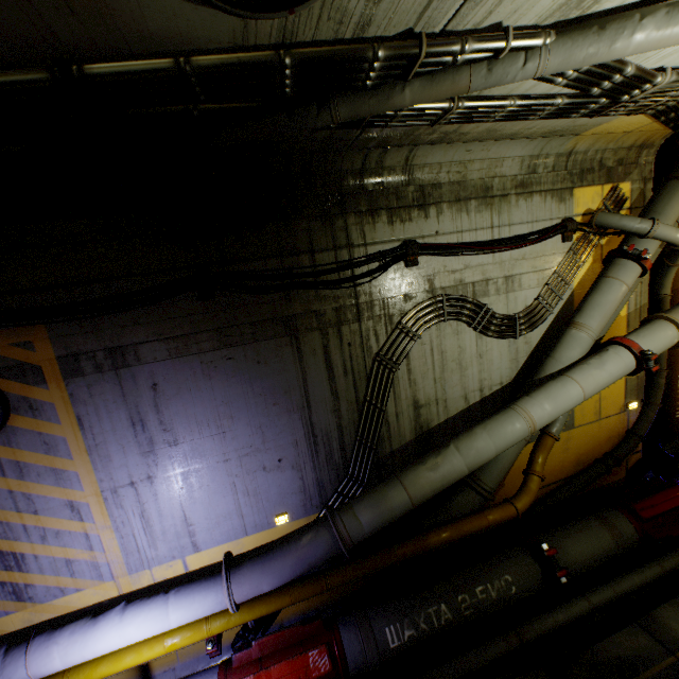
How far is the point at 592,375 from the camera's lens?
504cm

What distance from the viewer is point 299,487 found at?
17.5ft

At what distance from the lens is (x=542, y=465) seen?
5.55 meters

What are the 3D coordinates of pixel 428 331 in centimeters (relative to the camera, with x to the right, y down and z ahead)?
(143, -13, 549)

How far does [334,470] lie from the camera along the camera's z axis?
17.8ft

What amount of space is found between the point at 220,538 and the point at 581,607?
5517 mm

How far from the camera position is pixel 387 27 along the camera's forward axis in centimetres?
213

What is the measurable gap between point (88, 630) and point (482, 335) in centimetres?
641

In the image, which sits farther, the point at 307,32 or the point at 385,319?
the point at 385,319

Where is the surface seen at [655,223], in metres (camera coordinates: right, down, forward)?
(4.93, -1.82, 5.30)

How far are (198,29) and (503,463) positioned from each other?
615 cm

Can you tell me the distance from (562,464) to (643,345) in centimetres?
290

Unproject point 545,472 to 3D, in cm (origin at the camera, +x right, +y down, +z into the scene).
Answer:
(409, 264, 673)

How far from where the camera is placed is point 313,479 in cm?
536

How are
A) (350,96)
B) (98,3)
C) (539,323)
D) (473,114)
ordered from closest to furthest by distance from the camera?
(98,3), (350,96), (473,114), (539,323)

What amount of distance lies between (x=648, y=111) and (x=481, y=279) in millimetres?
2765

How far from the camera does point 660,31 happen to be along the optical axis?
2236 millimetres

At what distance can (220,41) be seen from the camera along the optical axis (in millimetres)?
2037

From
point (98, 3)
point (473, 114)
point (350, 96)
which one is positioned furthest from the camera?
point (473, 114)

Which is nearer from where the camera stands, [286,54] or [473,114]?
[286,54]

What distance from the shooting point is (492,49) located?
7.49 ft

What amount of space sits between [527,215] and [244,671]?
25.8ft

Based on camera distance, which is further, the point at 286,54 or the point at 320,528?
the point at 320,528
